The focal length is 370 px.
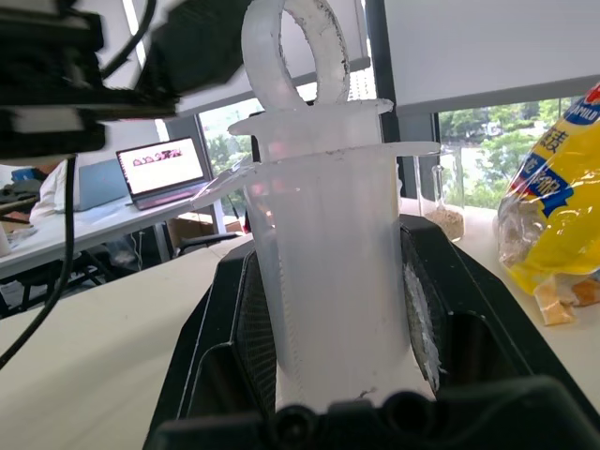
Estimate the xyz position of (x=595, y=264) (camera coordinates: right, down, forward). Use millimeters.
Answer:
(187, 25, 227)

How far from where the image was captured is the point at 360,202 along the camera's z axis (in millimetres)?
72

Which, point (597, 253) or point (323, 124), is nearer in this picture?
point (323, 124)

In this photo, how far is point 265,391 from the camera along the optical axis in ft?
0.228

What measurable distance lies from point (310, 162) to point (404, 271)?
32mm

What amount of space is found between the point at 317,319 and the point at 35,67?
0.115 metres

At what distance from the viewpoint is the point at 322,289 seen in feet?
0.251

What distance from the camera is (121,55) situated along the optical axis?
156 mm

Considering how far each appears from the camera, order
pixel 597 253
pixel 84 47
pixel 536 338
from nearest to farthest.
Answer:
pixel 536 338
pixel 84 47
pixel 597 253

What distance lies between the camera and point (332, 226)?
0.073 meters

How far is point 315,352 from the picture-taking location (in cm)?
8.1

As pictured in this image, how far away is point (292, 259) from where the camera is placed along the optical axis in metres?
0.076

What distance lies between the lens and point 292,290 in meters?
0.078

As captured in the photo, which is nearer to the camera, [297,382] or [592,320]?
[297,382]

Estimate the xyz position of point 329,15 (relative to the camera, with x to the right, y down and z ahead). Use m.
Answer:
(0.007, -0.040, 0.071)

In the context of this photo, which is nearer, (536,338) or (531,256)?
(536,338)

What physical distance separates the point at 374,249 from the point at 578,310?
0.311 m

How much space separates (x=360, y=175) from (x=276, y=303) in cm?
3.3

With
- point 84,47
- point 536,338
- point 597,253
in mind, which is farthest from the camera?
point 597,253

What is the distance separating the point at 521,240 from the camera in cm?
26.6

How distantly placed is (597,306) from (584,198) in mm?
122

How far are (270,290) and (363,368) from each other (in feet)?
0.087

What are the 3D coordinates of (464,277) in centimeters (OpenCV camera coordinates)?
(3.0, 0.9, 6.5)
